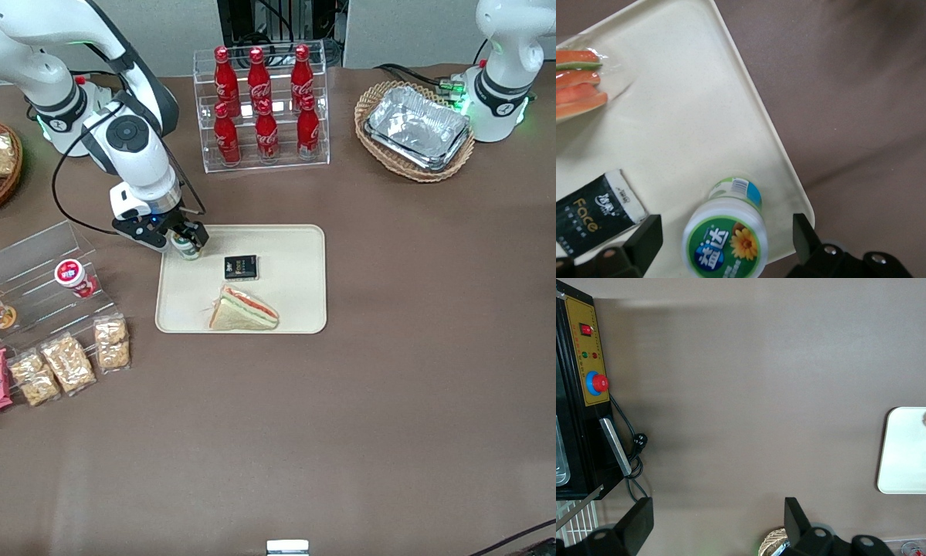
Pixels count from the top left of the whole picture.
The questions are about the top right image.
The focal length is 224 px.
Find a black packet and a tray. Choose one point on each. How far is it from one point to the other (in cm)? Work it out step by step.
Black packet: at (594, 211), depth ~ 19.3 cm
Tray: at (683, 115), depth ~ 21.0 cm
Difference in the image plane ~ 11.3 cm
Depth difference = 21.0 - 19.3 = 1.7 cm
Total distance = sqrt(difference in the image plane**2 + depth difference**2) = sqrt(11.3**2 + 1.7**2) = 11.4 cm
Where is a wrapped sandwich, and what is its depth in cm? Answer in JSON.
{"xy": [579, 81], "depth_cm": 19.0}
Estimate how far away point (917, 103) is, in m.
0.201
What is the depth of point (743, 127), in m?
0.209
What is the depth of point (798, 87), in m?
0.205
